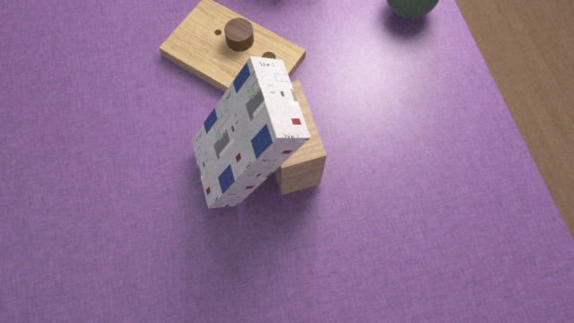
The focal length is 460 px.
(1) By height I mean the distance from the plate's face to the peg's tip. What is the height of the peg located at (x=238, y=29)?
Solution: 20 mm.
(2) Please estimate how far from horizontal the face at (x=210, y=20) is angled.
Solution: 0 deg.
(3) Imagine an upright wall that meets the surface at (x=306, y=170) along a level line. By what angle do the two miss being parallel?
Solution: 0 deg.
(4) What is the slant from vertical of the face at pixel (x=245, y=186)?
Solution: 0 deg.
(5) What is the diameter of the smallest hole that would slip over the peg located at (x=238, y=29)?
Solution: 33 mm.
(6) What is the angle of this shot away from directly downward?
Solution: 22 deg.
